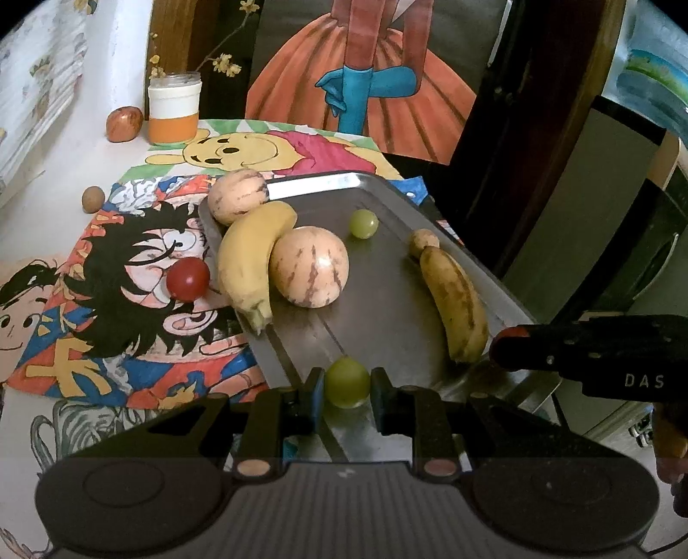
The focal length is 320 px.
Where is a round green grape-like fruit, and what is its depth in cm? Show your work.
Position in the image: (347, 379)
Edge pixels: (347, 356), (347, 408)
Apparent size = 408 − 356 = 52 px
Real size ≈ 2.6 cm
Distance from the camera = focal length × real size ÷ apparent size = 320 × 2.6 ÷ 52 = 16.0 cm
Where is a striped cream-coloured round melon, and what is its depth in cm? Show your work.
Position in the image: (309, 259)
Edge pixels: (302, 306), (316, 227)
Apparent size = √((316 − 302)² + (306 − 227)²) = 80 px
Real size ≈ 5.1 cm
Distance from the camera = focal length × real size ÷ apparent size = 320 × 5.1 ÷ 80 = 20.4 cm
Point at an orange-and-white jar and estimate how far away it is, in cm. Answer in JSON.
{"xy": [175, 93], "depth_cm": 32.8}
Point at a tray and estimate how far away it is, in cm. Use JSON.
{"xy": [383, 321], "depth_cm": 21.7}
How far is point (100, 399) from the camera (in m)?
0.12
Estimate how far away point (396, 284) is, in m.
0.25
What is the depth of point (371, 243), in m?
0.28
